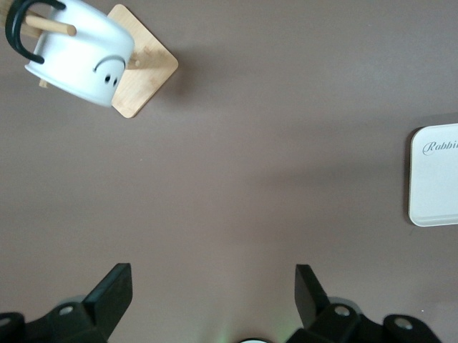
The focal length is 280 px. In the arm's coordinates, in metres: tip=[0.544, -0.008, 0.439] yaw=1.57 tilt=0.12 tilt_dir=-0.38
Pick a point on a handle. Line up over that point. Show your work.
Handle: at (16, 13)
Going straight down, the gripper lands at: (235, 163)
Offset right in the image: about -0.185 m
Offset up in the image: about 0.192 m
Image right, in the arm's axes = (cos(yaw), sin(yaw)) = (cos(1.57), sin(1.57)) = (0.001, 1.000)
Image up, in the arm's axes = (-sin(yaw), cos(yaw)) = (-1.000, 0.001)
Move = offset right * image right + offset up * image up = -0.185 * (0.001, 1.000) + 0.192 * (-1.000, 0.001) = (-0.192, -0.185) m
Goal = tip + move = (0.544, -0.008) + (-0.192, -0.185) = (0.352, -0.193) m
Distance to move = sqrt((-0.192)^2 + (-0.185)^2) = 0.267 m
Lined up before the move (within 0.02 m)? 0.267 >= 0.02, so no
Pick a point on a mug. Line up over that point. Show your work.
Mug: at (84, 63)
Going straight down, the gripper lands at: (235, 163)
Offset right in the image: about -0.147 m
Offset up in the image: about 0.155 m
Image right, in the arm's axes = (cos(yaw), sin(yaw)) = (cos(1.57), sin(1.57)) = (0.001, 1.000)
Image up, in the arm's axes = (-sin(yaw), cos(yaw)) = (-1.000, 0.001)
Move = offset right * image right + offset up * image up = -0.147 * (0.001, 1.000) + 0.155 * (-1.000, 0.001) = (-0.155, -0.147) m
Goal = tip + move = (0.544, -0.008) + (-0.155, -0.147) = (0.389, -0.155) m
Distance to move = sqrt((-0.155)^2 + (-0.147)^2) = 0.214 m
Lined up before the move (within 0.02 m)? 0.214 >= 0.02, so no
